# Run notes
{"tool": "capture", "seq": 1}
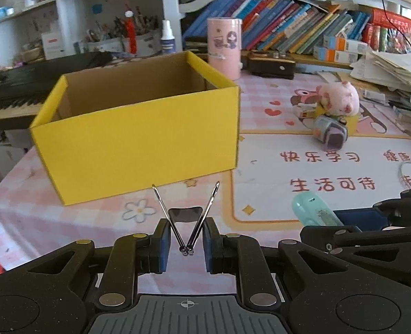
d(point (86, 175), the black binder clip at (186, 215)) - 0.19 m.
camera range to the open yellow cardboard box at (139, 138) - 0.28 m.
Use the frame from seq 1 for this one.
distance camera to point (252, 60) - 0.64 m.
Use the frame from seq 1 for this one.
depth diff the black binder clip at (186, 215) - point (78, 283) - 0.07 m.
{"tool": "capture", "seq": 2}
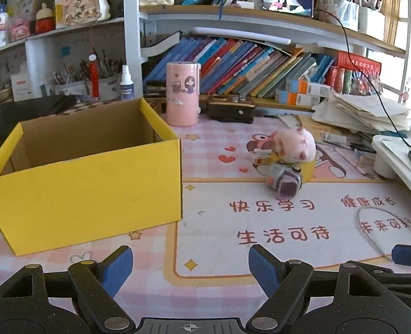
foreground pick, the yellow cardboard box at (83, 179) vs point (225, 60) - The yellow cardboard box at (83, 179).
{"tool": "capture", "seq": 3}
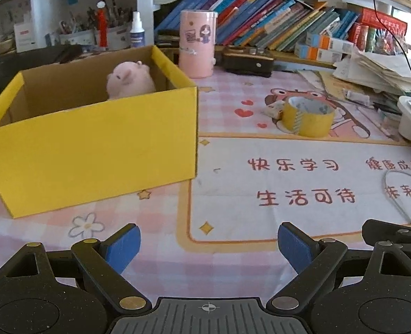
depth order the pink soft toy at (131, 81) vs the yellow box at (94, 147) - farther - The pink soft toy.
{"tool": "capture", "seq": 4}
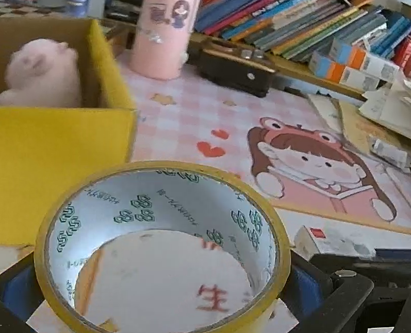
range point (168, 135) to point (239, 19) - 0.40 m.
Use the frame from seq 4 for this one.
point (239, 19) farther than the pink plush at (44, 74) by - 0.45 m.
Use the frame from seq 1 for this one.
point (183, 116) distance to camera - 0.28 m.
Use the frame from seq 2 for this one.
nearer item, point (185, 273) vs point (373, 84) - Point (185, 273).
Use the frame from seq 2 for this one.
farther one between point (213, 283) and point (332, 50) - Point (332, 50).
